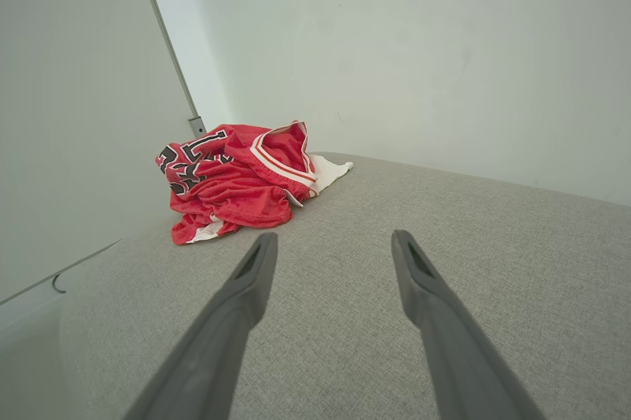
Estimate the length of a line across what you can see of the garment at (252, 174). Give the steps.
Physical span: about 24.1 cm
Opposite edges: (172, 190), (326, 160)
Apparent span = sqrt((326 - 172)^2 + (190 - 160)^2) = 157 px
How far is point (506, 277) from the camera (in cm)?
22.1
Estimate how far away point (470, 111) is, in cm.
52.3
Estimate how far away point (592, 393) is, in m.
0.149
